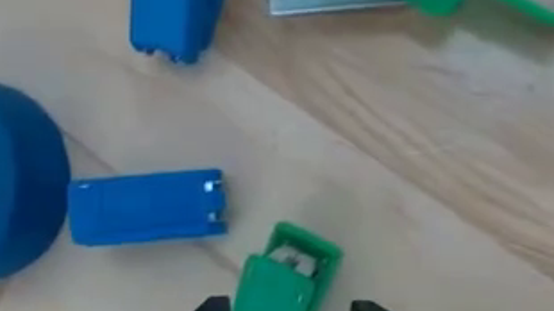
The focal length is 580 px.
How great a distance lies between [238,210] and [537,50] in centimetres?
8.2

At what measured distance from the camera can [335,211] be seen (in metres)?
0.151

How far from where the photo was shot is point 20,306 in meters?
0.173

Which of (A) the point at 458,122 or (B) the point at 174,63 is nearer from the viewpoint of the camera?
(A) the point at 458,122

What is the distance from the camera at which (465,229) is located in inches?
5.63

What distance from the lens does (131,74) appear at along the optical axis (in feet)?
0.556

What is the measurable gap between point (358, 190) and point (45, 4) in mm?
110

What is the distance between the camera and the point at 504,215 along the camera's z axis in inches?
5.56

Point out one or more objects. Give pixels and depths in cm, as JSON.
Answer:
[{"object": "small green stapler", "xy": [277, 301], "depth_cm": 12.8}]

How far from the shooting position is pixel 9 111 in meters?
0.159

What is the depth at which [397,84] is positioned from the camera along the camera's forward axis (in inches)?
5.92

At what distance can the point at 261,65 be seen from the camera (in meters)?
0.160

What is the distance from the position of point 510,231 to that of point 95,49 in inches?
4.87

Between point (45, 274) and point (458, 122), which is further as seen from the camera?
point (45, 274)

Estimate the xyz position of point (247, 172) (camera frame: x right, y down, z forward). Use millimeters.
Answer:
(-8, 5, 158)

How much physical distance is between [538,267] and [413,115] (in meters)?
0.046

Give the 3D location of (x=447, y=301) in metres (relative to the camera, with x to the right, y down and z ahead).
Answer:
(0.042, 0.036, 0.143)
